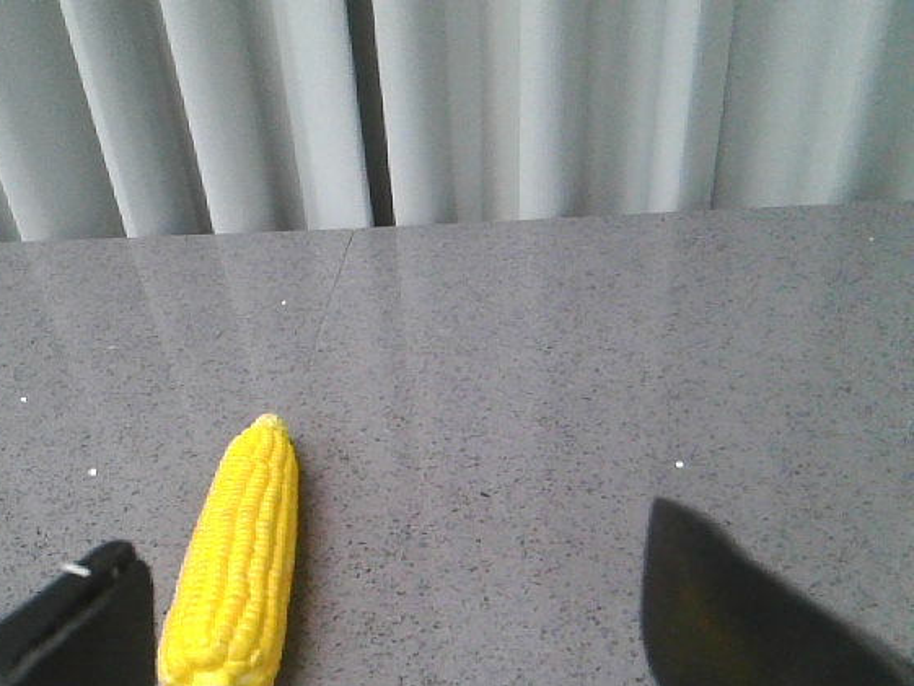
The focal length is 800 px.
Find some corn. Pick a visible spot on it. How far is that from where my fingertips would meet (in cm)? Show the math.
Where the fingertips would meet: at (407, 592), depth ≈ 11.7 cm
Corn: at (220, 647), depth ≈ 31.0 cm
Ahead = object depth - fingertip depth = 31.0 - 11.7 = 19.3 cm
Right of the fingertips ≈ -6.7 cm
Down from the fingertips ≈ 7.4 cm
Straight-line distance = √(ahead² + right² + down²) = √(19.3² + (-6.7)² + 7.4²) = 21.7 cm
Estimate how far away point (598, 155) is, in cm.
70.8
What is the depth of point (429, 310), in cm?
60.5
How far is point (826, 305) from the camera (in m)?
0.554
